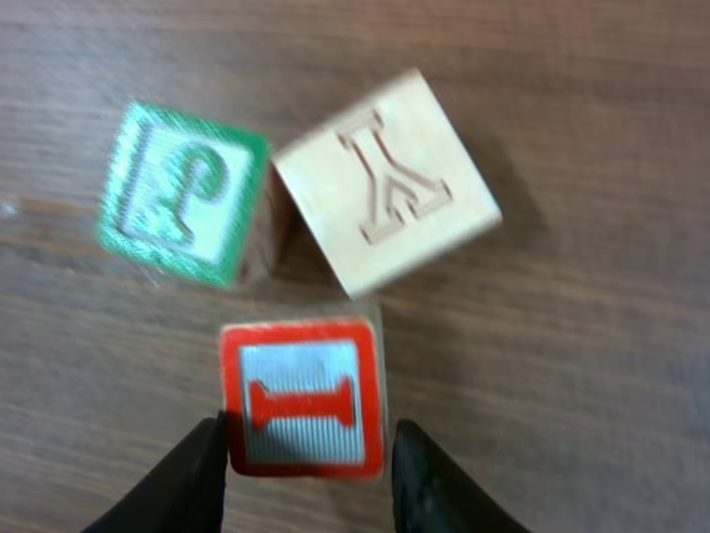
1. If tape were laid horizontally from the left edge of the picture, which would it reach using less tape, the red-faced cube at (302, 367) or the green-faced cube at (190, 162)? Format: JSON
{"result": "the green-faced cube"}
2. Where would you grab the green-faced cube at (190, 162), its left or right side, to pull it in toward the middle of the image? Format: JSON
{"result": "right"}
